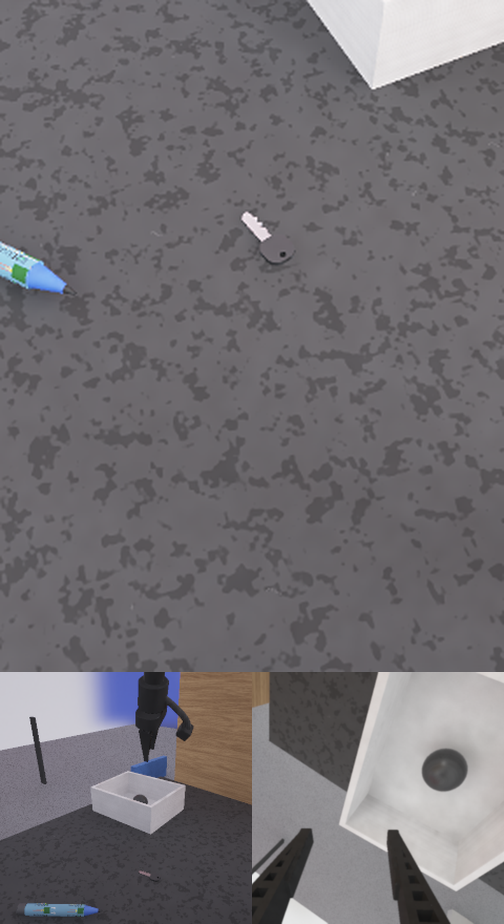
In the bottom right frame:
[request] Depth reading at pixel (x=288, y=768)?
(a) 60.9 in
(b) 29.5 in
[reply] a
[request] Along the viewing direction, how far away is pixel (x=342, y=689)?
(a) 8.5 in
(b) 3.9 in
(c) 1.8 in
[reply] a
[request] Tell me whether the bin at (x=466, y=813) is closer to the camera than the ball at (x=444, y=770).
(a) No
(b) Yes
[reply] a
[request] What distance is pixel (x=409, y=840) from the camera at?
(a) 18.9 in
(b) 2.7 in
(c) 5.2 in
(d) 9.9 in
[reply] d
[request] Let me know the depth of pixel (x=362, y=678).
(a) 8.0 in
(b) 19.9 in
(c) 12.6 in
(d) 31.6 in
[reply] a
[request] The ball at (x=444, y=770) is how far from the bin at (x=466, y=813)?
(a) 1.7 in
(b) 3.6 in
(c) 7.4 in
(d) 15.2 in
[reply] b
